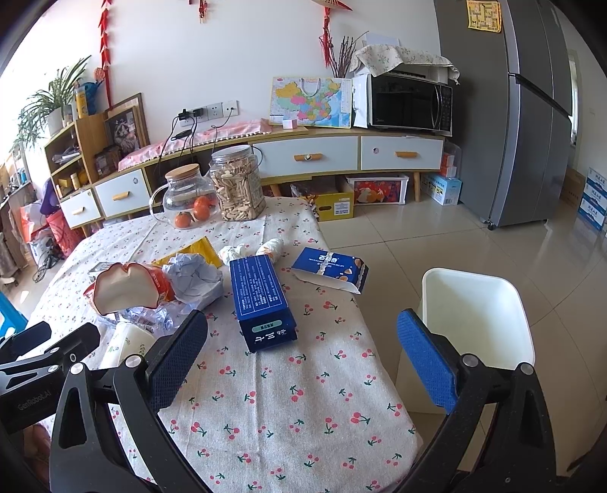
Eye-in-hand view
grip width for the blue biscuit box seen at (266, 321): 5.6 cm
